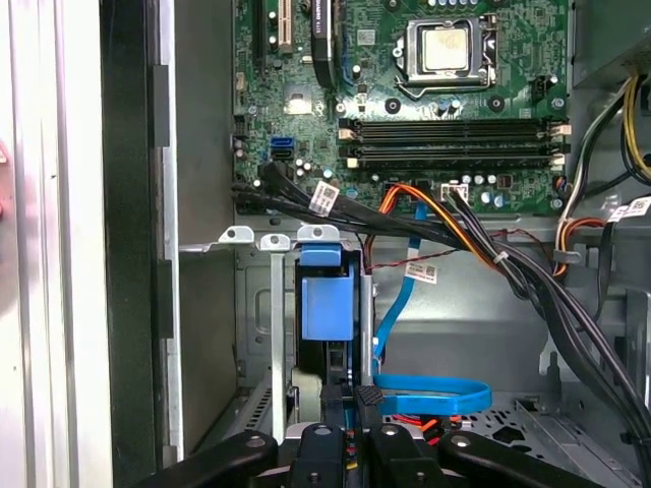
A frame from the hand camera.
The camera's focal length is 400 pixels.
Input: What's the as-the-crow-flies distance from the spot at (390,138) to the spot at (243,216)? Measure in m.
Output: 0.126 m
Input: Report the point-to-point distance between the spot at (133,362) and the spot at (330,181). Measure in m.
Output: 0.191 m
Input: Determine whether the spot at (234,414) is positioned at a distance of less than 0.5 m from the camera.
Output: yes
Input: The spot at (243,216) — depth? Measure in m.
Output: 0.318 m
